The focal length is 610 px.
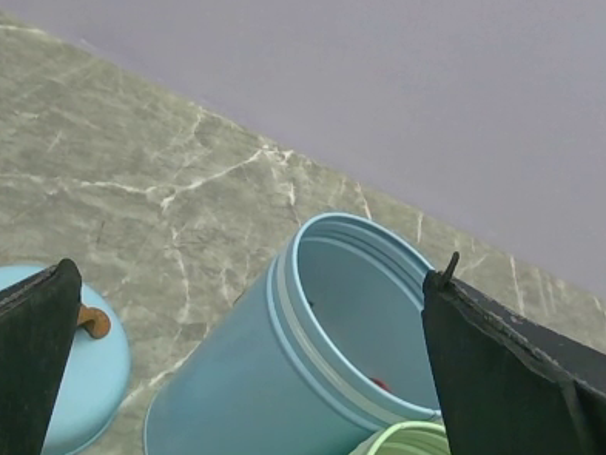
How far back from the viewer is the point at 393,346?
1.093 ft

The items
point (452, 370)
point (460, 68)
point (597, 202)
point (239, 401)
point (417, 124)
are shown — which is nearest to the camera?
point (452, 370)

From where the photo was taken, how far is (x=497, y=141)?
652mm

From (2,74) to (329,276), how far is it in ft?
1.038

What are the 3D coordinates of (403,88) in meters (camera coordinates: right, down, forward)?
(0.099, -0.138, 0.601)

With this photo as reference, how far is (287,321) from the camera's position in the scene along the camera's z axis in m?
0.250

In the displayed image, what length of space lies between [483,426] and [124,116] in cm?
46.2

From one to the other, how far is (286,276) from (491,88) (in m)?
0.431

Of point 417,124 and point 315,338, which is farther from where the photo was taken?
point 417,124

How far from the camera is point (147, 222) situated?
17.54 inches

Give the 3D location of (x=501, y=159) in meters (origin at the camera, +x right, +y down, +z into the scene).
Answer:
(0.217, -0.075, 0.671)

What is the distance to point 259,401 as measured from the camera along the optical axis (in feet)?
0.869

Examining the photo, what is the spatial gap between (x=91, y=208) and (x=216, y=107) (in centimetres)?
21.5

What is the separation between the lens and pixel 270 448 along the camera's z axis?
27.2 centimetres

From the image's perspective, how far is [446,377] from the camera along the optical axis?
0.434ft

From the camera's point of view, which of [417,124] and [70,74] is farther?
[417,124]

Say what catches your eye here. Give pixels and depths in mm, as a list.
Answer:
- round light-blue lid [97,390]: 314 mm

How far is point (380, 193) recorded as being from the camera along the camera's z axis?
26.90 inches
